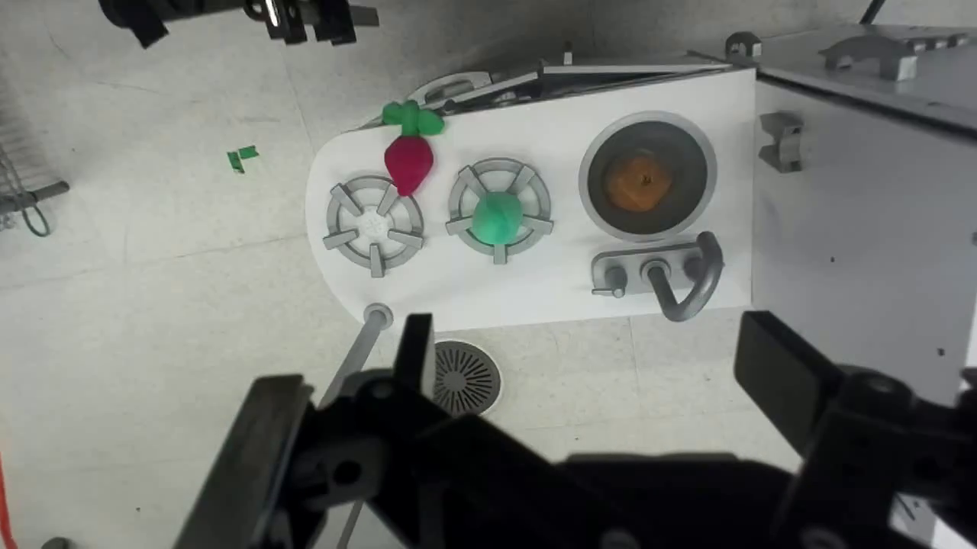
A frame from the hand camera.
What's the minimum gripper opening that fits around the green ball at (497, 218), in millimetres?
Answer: 56 mm
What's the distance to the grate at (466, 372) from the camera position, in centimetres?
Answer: 136.2 cm
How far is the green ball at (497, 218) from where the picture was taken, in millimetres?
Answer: 646 mm
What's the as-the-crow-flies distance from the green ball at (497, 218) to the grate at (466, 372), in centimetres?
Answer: 77.9 cm
